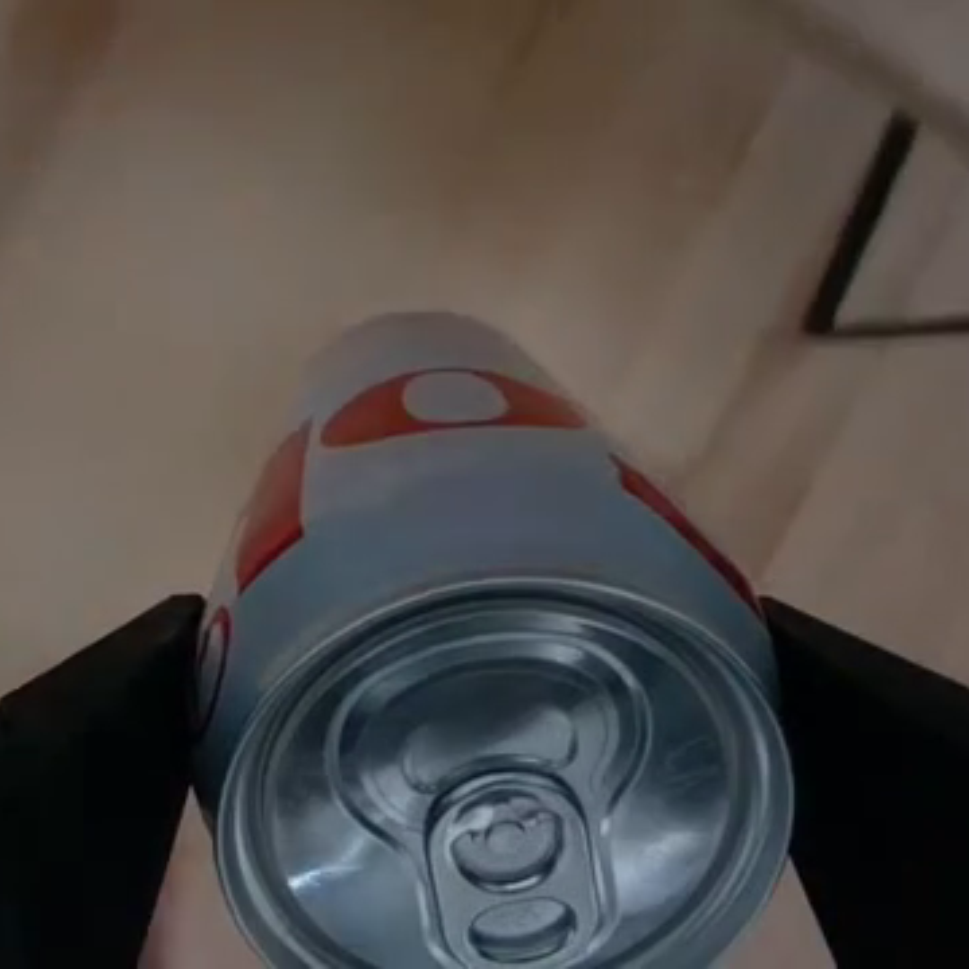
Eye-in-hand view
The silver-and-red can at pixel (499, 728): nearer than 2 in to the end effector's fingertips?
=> Yes
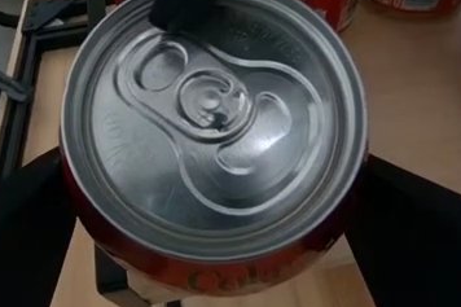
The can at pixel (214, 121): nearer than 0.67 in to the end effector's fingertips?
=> No
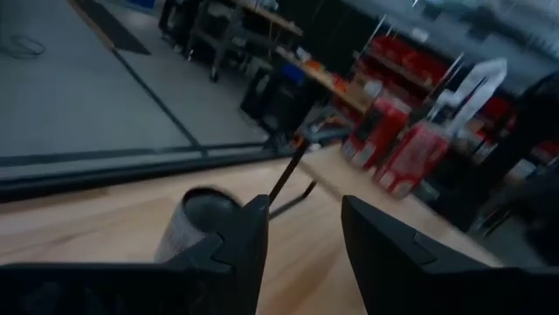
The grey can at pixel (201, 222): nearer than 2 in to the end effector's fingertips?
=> No
